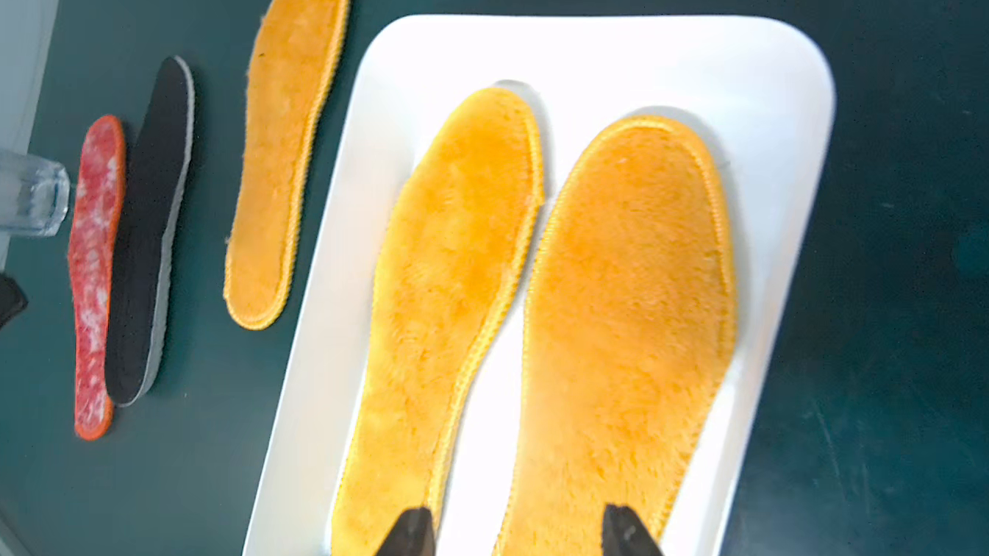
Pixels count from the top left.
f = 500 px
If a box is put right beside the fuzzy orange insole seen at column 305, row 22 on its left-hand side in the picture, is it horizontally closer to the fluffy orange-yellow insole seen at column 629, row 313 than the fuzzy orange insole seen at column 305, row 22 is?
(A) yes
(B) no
B
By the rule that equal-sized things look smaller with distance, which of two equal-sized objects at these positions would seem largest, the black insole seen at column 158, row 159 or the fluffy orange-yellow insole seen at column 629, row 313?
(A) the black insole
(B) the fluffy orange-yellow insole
B
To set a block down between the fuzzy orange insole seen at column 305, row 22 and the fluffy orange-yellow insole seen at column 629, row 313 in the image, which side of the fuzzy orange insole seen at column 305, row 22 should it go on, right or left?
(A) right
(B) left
A
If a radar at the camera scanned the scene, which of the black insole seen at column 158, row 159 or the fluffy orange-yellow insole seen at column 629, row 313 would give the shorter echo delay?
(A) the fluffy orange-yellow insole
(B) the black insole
A
